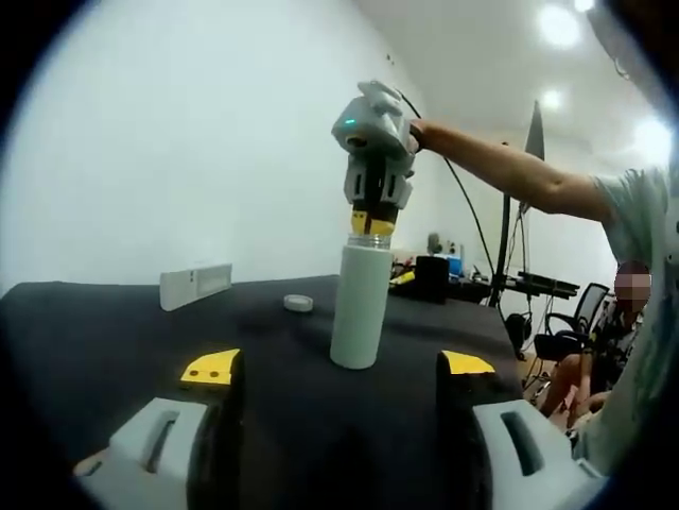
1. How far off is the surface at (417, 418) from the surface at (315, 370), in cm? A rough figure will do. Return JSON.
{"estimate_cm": 13}
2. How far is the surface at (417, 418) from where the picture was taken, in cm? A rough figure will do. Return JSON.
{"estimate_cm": 16}
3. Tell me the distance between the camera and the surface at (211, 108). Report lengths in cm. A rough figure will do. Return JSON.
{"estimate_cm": 43}
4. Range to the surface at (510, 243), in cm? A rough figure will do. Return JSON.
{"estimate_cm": 184}
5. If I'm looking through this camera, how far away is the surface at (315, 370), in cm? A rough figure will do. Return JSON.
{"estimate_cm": 24}
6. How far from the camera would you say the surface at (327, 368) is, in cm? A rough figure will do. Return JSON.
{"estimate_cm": 24}
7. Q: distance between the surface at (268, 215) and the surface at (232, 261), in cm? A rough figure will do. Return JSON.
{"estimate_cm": 18}
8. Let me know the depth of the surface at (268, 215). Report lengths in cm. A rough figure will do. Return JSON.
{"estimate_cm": 66}
